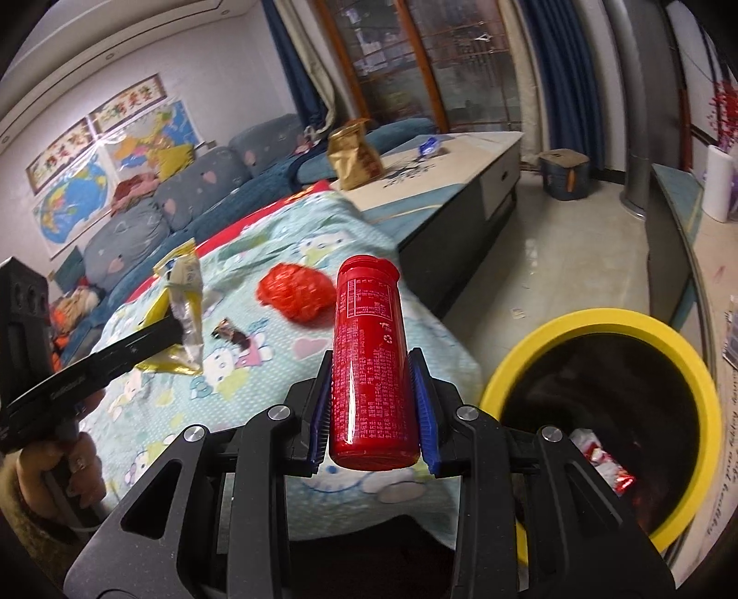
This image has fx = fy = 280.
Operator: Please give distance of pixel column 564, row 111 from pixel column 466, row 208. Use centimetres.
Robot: 124.6 cm.
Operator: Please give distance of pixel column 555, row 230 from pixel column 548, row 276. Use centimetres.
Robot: 36.0 cm.
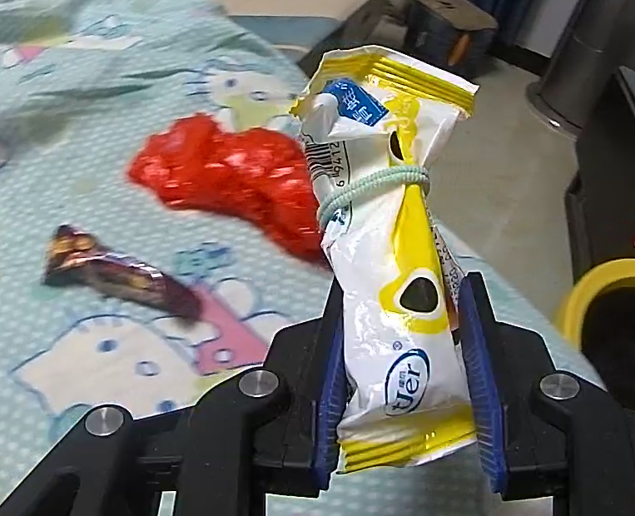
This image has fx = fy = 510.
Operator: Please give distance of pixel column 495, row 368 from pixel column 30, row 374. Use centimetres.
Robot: 18.8 cm.
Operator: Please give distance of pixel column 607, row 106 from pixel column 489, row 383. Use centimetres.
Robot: 134.4 cm.
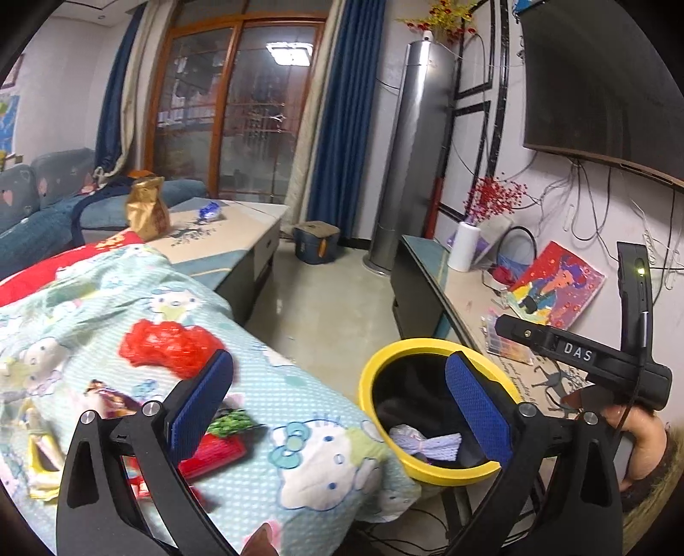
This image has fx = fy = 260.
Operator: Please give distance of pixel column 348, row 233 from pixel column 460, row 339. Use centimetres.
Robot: 163.2 cm.
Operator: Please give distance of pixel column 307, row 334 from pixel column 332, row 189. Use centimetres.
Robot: 120.1 cm.
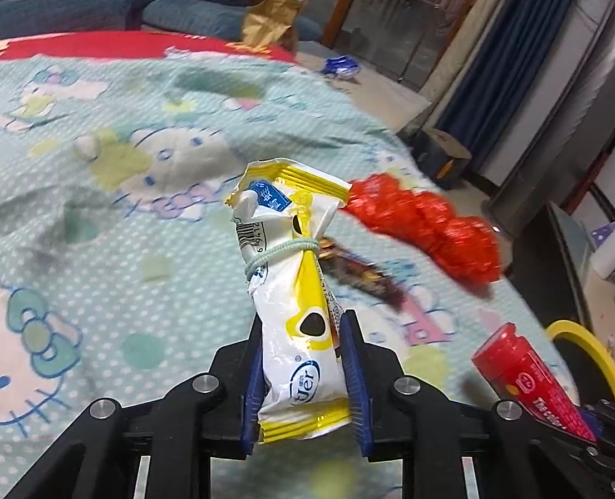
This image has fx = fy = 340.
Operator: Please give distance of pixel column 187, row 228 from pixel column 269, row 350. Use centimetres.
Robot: 13.1 cm.
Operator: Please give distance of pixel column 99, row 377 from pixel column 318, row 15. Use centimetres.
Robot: 272.0 cm.
